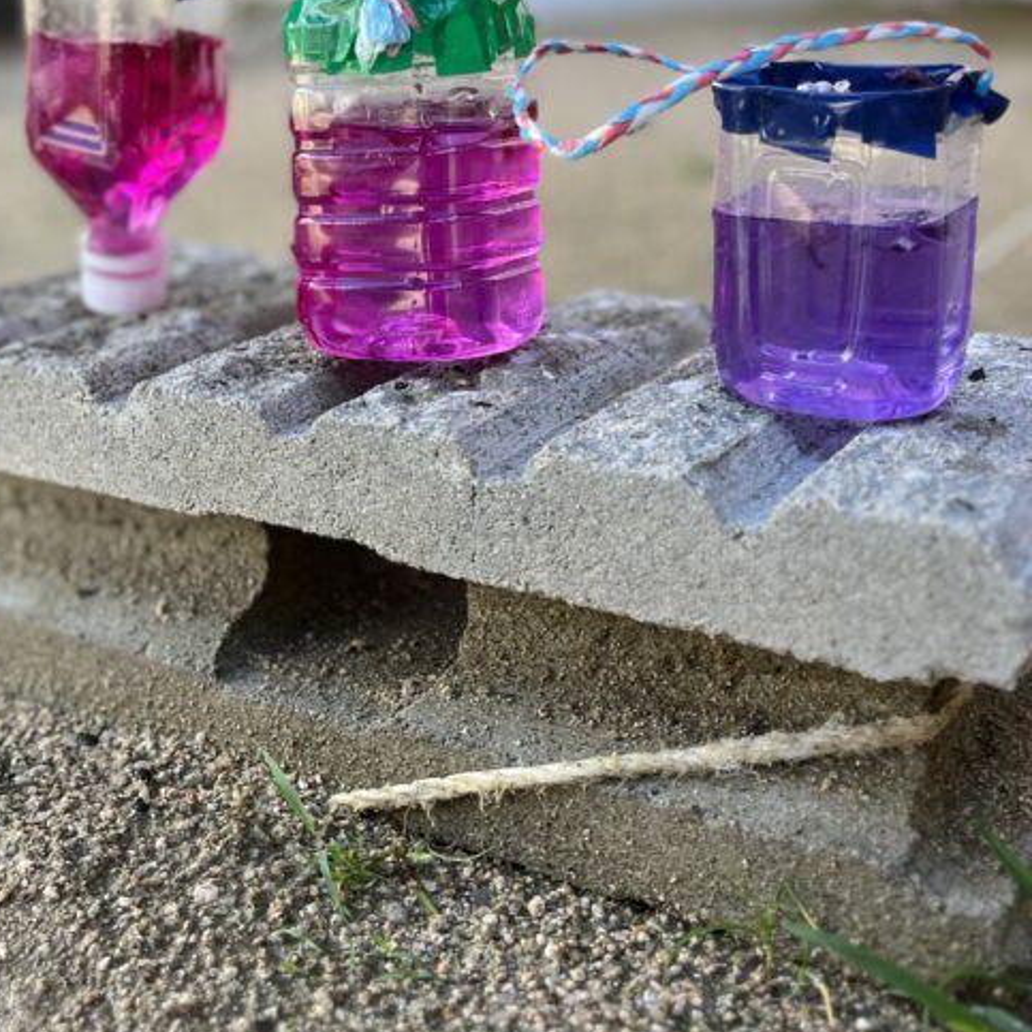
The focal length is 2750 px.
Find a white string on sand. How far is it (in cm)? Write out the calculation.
Pixel: (669, 763)
Edge pixels: (332, 806), (949, 723)
Size in the image = √((949 - 332)² + (806 - 723)²) = 623 px
Actual size ≈ 16.5 cm
Depth = focal length · actual size / size in the image = 2750 · 16.5 / 623 = 72.8 cm
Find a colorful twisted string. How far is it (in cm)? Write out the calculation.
Pixel: (699, 75)
Edge pixels: (516, 110), (975, 37)
Size in the image = √((975 - 516)² + (110 - 37)²) = 465 px
Actual size ≈ 12.8 cm
Depth = focal length · actual size / size in the image = 2750 · 12.8 / 465 = 75.7 cm
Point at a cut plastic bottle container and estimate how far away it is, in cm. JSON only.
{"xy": [124, 58], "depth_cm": 87.5}
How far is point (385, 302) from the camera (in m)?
0.817
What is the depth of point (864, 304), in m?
0.749
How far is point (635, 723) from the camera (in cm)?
75.5
